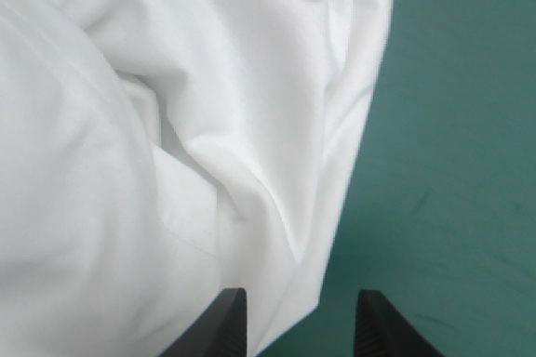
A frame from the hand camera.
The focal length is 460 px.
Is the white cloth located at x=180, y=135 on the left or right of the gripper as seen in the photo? Easy: left.
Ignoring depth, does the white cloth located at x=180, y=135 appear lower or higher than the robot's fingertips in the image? In the image, the white cloth located at x=180, y=135 appears higher than the robot's fingertips.
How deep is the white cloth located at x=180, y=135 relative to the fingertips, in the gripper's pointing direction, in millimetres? 50 millimetres from the fingertips.
